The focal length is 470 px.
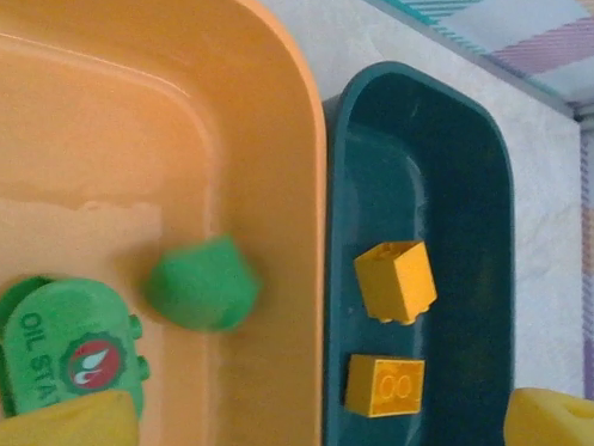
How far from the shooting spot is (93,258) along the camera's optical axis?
0.19 meters

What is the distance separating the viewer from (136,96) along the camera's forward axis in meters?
0.21

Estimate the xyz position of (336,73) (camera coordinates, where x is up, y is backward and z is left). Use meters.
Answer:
(0.092, -0.290, -0.024)

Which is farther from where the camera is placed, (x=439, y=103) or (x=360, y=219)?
(x=360, y=219)

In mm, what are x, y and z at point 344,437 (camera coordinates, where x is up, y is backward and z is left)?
(-127, -272, -28)

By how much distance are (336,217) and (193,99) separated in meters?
0.09

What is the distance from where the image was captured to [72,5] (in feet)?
0.54

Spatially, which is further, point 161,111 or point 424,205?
point 424,205

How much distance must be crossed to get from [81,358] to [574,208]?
0.55 meters

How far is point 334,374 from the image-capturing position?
0.18 meters

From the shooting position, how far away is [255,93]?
7.88 inches

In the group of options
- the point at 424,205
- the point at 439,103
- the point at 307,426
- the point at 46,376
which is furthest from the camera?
the point at 424,205

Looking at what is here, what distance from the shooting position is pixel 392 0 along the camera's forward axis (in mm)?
350

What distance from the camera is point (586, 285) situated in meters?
0.60

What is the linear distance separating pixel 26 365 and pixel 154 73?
0.415 feet

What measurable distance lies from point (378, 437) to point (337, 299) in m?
0.15

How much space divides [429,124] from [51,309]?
0.725ft

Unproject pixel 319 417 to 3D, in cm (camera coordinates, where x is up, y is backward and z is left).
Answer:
(-7.6, -17.9, -0.9)

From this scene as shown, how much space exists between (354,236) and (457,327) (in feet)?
0.32

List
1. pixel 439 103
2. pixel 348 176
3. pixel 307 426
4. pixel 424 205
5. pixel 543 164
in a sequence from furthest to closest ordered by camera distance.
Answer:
pixel 543 164 → pixel 424 205 → pixel 348 176 → pixel 439 103 → pixel 307 426

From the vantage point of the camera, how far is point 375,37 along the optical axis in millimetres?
317

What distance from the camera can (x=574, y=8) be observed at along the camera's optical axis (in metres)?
0.37

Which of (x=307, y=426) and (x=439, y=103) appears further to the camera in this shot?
(x=439, y=103)
